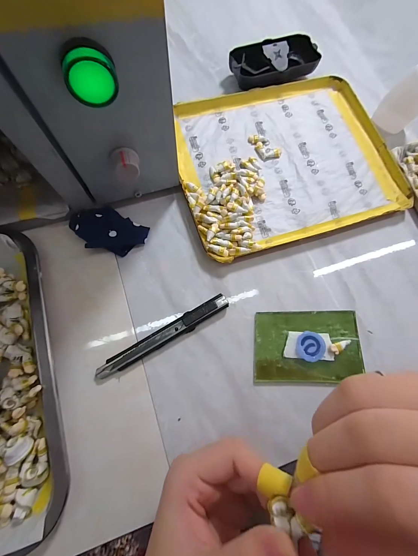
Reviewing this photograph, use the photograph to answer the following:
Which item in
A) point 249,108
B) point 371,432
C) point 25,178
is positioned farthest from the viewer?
point 249,108

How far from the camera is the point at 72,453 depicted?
204 millimetres

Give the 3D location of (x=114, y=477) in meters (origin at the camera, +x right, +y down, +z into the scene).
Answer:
(-0.083, 0.176, 0.219)

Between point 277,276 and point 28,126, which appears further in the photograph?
point 277,276

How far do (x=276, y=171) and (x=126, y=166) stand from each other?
0.177 m

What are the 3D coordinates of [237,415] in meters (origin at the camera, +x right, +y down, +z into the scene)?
(0.025, 0.124, 0.223)

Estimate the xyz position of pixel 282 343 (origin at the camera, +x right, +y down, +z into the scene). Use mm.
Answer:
(70, 63, 239)

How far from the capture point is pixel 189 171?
0.925ft

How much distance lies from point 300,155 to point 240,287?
181 millimetres

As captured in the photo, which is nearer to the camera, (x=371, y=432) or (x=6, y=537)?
(x=371, y=432)

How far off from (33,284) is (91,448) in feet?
0.502

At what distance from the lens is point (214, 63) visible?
13.09 inches

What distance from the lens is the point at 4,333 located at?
0.707 ft

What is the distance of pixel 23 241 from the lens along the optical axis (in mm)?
238

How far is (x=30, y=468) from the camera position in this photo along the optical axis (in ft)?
0.638

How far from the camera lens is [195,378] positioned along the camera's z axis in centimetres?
22.9

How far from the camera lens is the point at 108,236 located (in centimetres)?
25.4

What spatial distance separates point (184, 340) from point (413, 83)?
0.367 meters

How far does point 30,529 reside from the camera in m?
0.181

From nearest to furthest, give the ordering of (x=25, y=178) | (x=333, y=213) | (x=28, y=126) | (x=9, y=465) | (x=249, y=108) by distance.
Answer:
(x=28, y=126), (x=9, y=465), (x=25, y=178), (x=333, y=213), (x=249, y=108)

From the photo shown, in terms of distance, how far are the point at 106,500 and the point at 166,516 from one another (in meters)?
0.110
